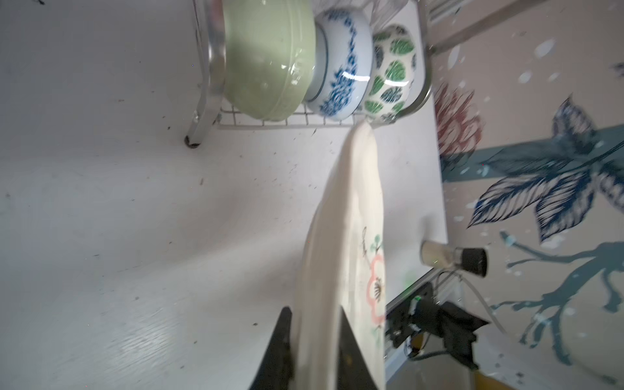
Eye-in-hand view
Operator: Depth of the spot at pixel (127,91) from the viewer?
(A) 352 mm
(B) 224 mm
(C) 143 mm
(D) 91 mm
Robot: B
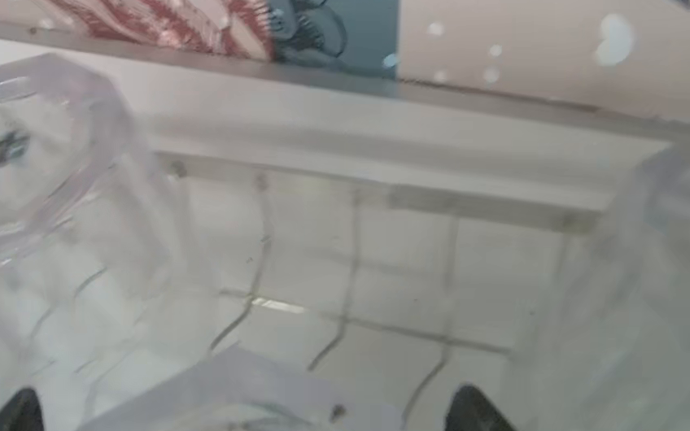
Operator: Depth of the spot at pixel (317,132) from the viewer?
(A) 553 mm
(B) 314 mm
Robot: B
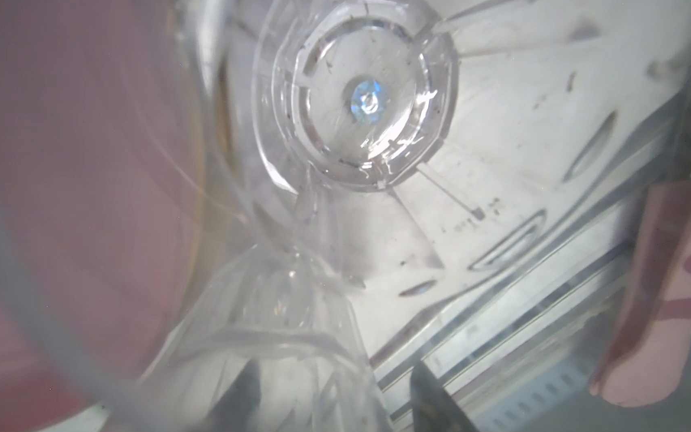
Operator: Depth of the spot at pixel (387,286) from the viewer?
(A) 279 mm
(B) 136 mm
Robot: B
